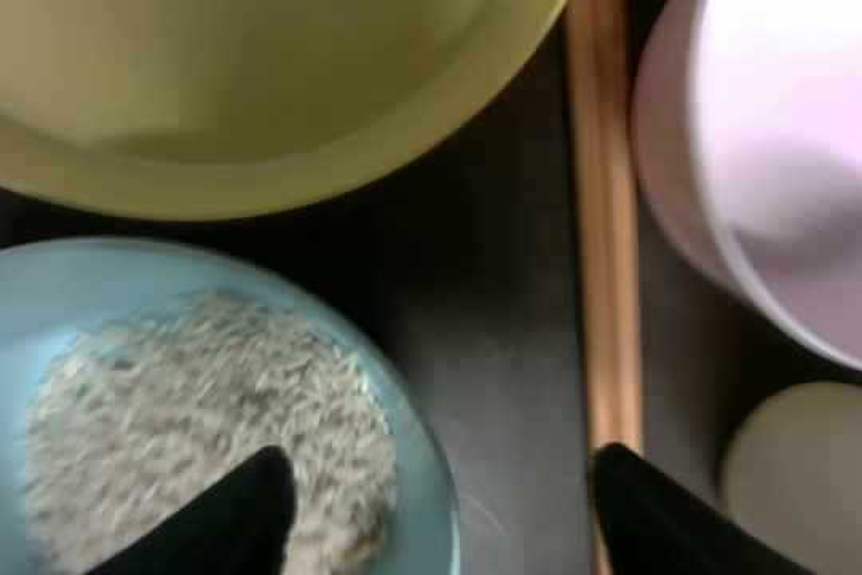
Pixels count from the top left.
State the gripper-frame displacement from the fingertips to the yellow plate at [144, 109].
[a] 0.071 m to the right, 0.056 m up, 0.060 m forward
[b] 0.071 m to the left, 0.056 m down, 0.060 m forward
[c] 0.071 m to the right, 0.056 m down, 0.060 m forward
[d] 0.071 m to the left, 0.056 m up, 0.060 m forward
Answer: [d] 0.071 m to the left, 0.056 m up, 0.060 m forward
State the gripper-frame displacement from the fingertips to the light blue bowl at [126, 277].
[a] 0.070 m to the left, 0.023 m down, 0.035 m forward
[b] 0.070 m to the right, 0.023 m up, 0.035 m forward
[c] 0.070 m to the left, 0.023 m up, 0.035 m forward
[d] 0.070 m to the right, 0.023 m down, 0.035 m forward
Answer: [c] 0.070 m to the left, 0.023 m up, 0.035 m forward
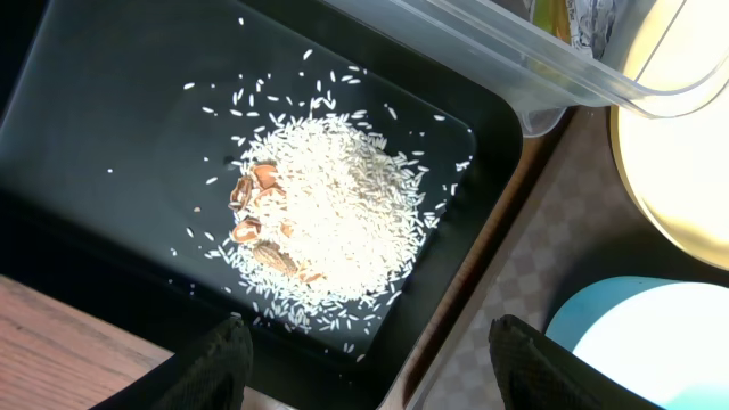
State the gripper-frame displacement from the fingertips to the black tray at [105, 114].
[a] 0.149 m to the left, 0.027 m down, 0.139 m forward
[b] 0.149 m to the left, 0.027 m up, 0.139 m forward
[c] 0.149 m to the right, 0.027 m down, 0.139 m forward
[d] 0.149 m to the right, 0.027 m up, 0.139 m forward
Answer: [b] 0.149 m to the left, 0.027 m up, 0.139 m forward
